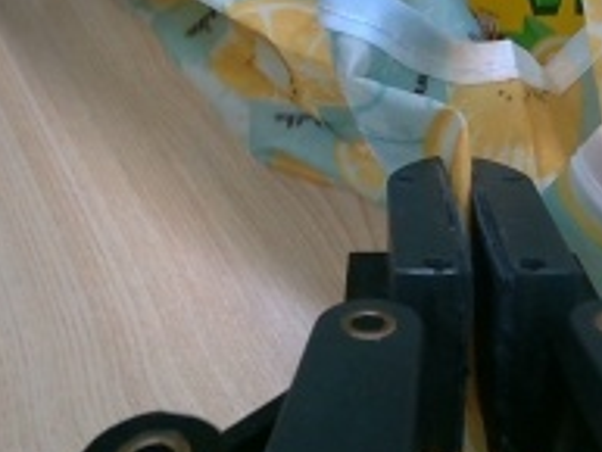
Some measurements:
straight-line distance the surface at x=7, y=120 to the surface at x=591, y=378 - 21.4 cm.
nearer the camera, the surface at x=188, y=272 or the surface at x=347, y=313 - The surface at x=347, y=313.
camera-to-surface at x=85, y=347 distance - 18.6 cm.
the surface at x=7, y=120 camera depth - 23.2 cm.
